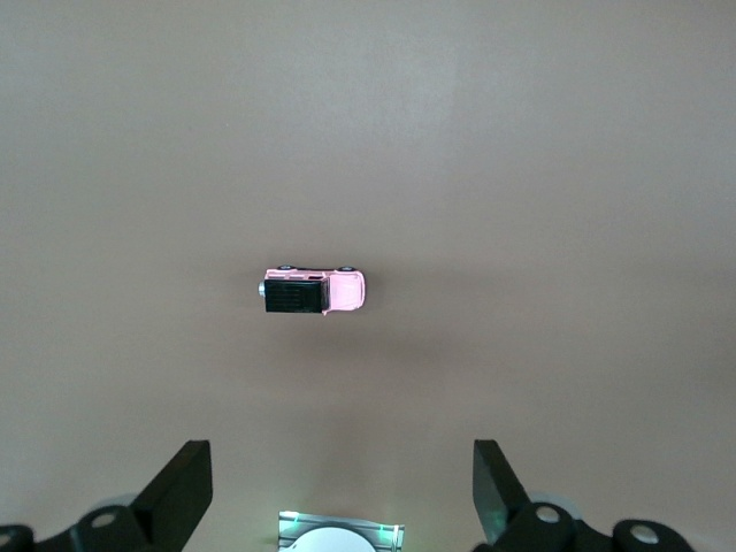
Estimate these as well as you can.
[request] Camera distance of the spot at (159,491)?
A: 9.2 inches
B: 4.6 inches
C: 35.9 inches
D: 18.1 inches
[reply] B
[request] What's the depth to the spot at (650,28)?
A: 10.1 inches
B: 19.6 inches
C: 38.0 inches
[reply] B
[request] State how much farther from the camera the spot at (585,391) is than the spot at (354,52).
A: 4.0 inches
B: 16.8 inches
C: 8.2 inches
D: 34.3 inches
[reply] A
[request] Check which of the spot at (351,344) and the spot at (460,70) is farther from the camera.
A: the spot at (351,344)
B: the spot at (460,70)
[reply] A
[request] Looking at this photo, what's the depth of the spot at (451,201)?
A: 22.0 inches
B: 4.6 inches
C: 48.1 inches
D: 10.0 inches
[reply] A
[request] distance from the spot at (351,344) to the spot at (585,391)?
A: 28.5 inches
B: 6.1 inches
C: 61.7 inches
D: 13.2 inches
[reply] D
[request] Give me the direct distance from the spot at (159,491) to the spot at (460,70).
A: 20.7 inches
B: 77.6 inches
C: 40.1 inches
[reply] A
